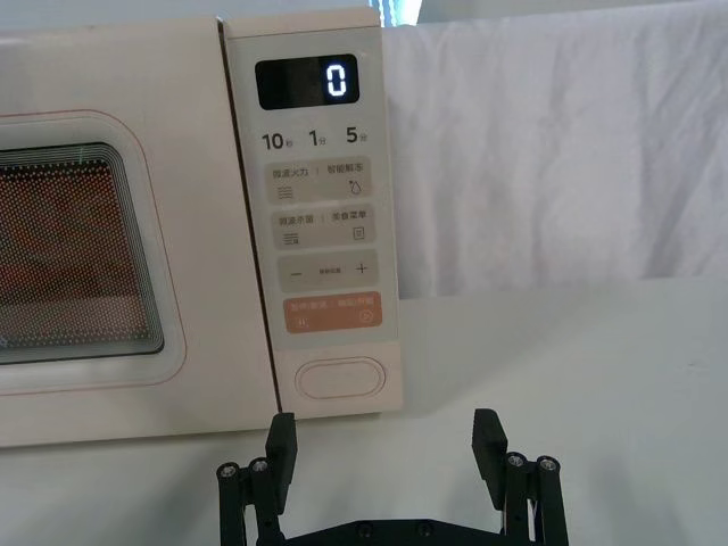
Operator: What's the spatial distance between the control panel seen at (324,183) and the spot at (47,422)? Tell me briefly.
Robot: That's roughly 24.0 cm.
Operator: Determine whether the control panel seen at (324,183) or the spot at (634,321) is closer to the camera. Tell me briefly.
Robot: It looks like the control panel seen at (324,183) is nearer.
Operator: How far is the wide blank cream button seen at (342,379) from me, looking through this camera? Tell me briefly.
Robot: Around 28.5 cm.
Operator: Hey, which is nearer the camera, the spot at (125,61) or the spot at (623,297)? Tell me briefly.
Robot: Should be the spot at (125,61).
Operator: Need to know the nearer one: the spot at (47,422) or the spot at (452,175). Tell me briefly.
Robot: Closer: the spot at (47,422)
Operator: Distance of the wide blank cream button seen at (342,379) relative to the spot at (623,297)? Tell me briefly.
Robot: Somewhere around 35.3 cm.
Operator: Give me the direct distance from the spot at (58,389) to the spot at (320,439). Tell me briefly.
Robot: Around 16.9 cm.
